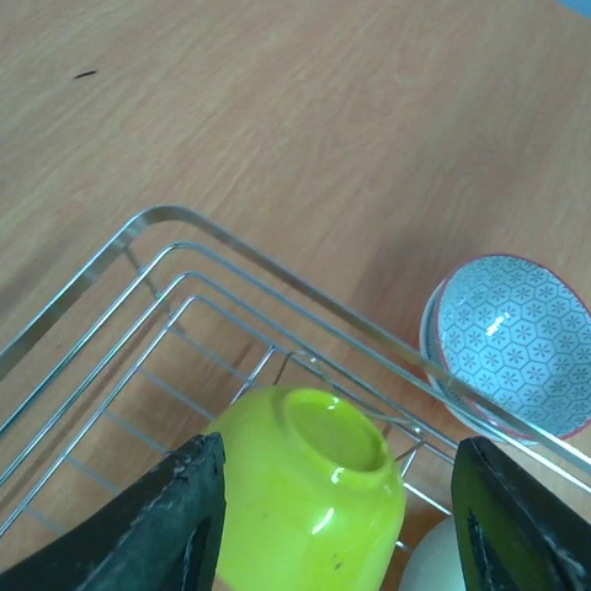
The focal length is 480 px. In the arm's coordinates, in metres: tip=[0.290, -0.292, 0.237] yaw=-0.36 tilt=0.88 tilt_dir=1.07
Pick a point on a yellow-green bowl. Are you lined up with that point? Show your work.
Yellow-green bowl: at (313, 485)
Going straight down, the gripper lands at: (295, 482)
Offset right in the picture ~ 0.007 m
Offset up in the picture ~ -0.001 m
Picture right, in the arm's axes = (cos(yaw), sin(yaw)) = (cos(-0.36), sin(-0.36)) = (0.936, -0.352)
Picture up, in the arm's axes = (-sin(yaw), cos(yaw)) = (0.352, 0.936)
Move = offset right * picture right + offset up * picture up = 0.007 * (0.936, -0.352) + (-0.001) * (0.352, 0.936) = (0.006, -0.003) m
Goal = tip + move = (0.290, -0.292) + (0.006, -0.003) = (0.296, -0.295) m
Distance to move = sqrt(0.006**2 + (-0.003)**2) = 0.007 m
Lined up (within 0.02 m)? 0.007 < 0.02, so yes
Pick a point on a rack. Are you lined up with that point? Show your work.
Rack: at (201, 320)
Going straight down, the gripper lands at: (295, 482)
Offset right in the picture ~ -0.061 m
Offset up in the picture ~ 0.107 m
Picture right, in the arm's axes = (cos(yaw), sin(yaw)) = (cos(-0.36), sin(-0.36)) = (0.936, -0.352)
Picture up, in the arm's axes = (-sin(yaw), cos(yaw)) = (0.352, 0.936)
Move = offset right * picture right + offset up * picture up = -0.061 * (0.936, -0.352) + 0.107 * (0.352, 0.936) = (-0.019, 0.122) m
Goal = tip + move = (0.290, -0.292) + (-0.019, 0.122) = (0.271, -0.170) m
Distance to move = sqrt((-0.019)**2 + 0.122**2) = 0.123 m
Lined up (within 0.02 m)? 0.123 >= 0.02, so no
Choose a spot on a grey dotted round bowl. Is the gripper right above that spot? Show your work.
Grey dotted round bowl: at (507, 326)
Going straight down, the gripper lands at: (295, 482)
Offset right in the picture ~ 0.150 m
Offset up in the picture ~ 0.107 m
Picture right, in the arm's axes = (cos(yaw), sin(yaw)) = (cos(-0.36), sin(-0.36)) = (0.936, -0.352)
Picture up, in the arm's axes = (-sin(yaw), cos(yaw)) = (0.352, 0.936)
Move = offset right * picture right + offset up * picture up = 0.150 * (0.936, -0.352) + 0.107 * (0.352, 0.936) = (0.178, 0.047) m
Goal = tip + move = (0.290, -0.292) + (0.178, 0.047) = (0.468, -0.245) m
Distance to move = sqrt(0.178**2 + 0.047**2) = 0.184 m
Lined up (within 0.02 m)? 0.184 >= 0.02, so no
